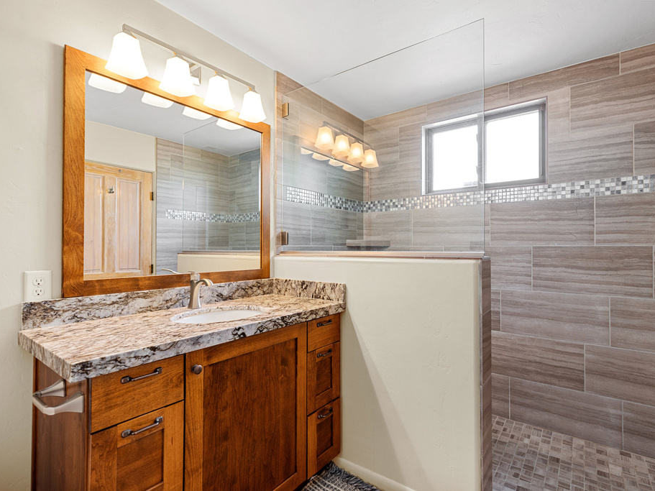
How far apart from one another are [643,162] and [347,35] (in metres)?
1.95

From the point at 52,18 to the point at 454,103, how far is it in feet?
6.02

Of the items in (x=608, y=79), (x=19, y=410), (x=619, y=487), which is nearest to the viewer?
(x=19, y=410)

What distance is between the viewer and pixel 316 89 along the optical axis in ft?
7.30

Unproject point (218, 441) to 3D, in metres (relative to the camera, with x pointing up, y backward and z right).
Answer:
(-0.74, -1.31, -0.41)

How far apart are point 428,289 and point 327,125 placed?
49.6 inches

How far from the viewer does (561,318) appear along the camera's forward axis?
7.37 ft

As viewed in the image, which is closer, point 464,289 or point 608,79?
point 464,289

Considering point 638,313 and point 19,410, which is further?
point 638,313

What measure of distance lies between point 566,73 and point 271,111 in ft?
6.65

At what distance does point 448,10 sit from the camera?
1.78m

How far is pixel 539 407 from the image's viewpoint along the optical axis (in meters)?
2.31

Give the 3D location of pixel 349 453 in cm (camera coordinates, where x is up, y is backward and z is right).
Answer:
(-113, -184, 12)

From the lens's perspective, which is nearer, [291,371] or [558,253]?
[291,371]

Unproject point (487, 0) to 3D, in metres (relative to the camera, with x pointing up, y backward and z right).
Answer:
(1.25, -1.70, 0.82)

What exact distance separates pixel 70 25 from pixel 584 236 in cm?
297

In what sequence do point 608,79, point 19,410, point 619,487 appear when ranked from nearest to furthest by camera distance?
point 19,410 < point 619,487 < point 608,79

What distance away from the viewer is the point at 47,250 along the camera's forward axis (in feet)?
4.61

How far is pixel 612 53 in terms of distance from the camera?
6.87 feet

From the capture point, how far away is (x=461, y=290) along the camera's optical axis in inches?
57.7

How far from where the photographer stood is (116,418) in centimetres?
104

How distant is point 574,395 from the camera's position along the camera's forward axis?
2.19 meters

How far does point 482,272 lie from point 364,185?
2.97 ft
